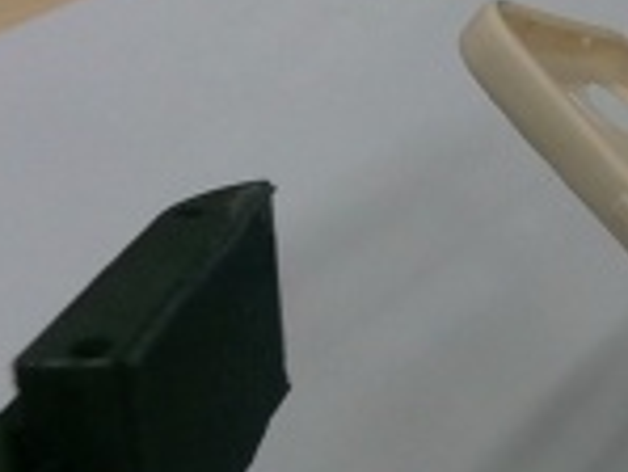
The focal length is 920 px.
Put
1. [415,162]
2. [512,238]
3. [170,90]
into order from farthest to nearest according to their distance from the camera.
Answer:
[170,90] > [415,162] > [512,238]

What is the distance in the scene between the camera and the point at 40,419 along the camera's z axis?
74 millimetres

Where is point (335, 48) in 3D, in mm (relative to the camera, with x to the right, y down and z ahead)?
(10, -78, 382)

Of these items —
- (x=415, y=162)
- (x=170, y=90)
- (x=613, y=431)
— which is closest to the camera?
(x=613, y=431)

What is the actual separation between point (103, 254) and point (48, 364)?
25.2 centimetres

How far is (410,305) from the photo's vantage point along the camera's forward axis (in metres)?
0.299

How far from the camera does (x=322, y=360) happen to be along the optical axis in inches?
11.32

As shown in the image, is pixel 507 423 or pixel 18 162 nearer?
pixel 507 423

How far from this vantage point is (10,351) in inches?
11.85

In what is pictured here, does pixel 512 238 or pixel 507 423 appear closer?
pixel 507 423

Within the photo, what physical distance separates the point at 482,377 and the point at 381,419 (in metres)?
0.033

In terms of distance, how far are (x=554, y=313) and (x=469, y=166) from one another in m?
0.070

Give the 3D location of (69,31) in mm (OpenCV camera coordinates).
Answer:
(-97, -84, 397)

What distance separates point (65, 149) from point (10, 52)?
0.064m

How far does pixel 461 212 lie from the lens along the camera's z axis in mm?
321

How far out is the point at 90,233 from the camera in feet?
1.071

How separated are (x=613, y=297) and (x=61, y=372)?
250 millimetres

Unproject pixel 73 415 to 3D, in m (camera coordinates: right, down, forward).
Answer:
(-0.017, 0.013, 0.073)

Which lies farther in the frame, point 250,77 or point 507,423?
point 250,77

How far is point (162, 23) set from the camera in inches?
15.69

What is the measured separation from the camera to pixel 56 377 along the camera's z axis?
0.073m

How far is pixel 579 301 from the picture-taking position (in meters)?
0.294

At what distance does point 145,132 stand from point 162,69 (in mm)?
36
